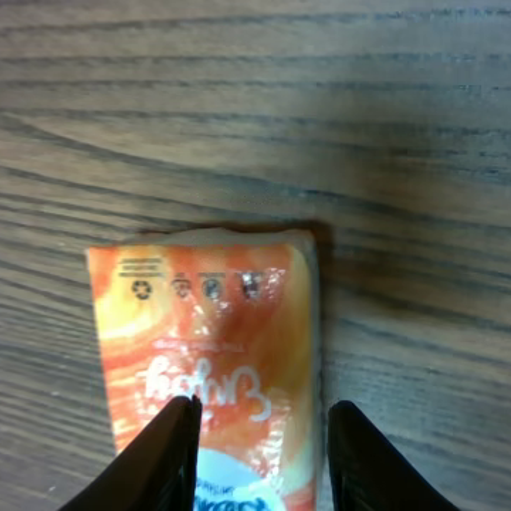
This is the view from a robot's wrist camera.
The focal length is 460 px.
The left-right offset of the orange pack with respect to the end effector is 14 millimetres left.
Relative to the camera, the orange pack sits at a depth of 105 millimetres.
